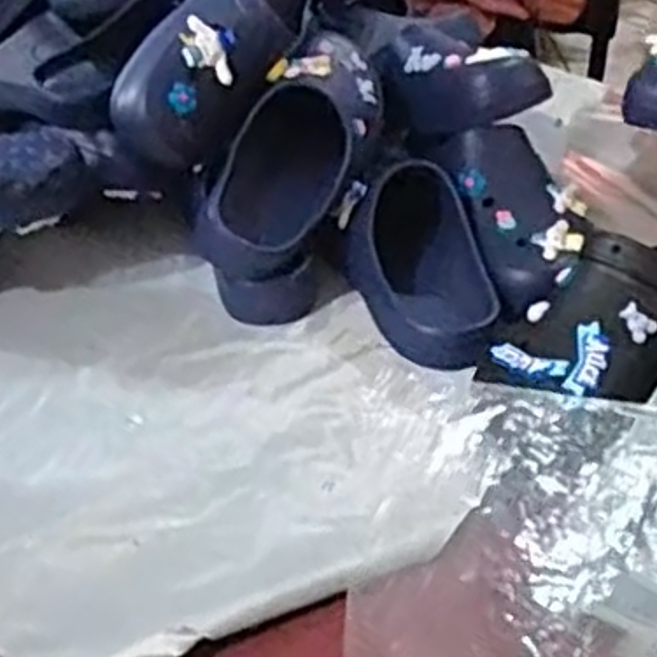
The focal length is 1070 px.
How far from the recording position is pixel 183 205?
3.254 feet

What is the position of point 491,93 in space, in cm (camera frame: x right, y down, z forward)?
(14.7, -21.1, 95.3)

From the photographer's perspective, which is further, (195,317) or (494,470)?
(195,317)

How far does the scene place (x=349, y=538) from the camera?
2.263 feet

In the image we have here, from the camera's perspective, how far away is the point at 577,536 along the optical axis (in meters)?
0.583

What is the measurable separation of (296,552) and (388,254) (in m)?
0.340

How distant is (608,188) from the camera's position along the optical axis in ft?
3.611

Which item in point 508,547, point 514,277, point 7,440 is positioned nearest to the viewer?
point 508,547

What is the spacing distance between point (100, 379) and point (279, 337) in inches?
5.95

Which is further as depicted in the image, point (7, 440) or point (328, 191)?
point (328, 191)

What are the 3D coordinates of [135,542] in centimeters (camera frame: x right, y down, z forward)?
(-12.5, 13.8, 70.6)

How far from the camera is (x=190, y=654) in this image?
2.026 feet

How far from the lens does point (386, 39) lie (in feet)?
3.577

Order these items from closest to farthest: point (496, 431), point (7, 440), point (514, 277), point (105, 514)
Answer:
point (496, 431) < point (105, 514) < point (7, 440) < point (514, 277)

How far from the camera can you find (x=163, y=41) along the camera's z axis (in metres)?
0.886

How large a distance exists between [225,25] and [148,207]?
0.630 ft

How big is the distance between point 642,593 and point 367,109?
550 mm

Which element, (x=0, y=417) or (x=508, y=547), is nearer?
(x=508, y=547)

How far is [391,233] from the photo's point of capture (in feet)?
3.117

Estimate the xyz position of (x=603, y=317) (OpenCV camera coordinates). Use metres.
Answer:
(0.199, -0.008, 0.781)

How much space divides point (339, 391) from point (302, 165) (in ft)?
0.651

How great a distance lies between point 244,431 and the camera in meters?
0.791

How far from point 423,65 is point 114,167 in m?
0.306
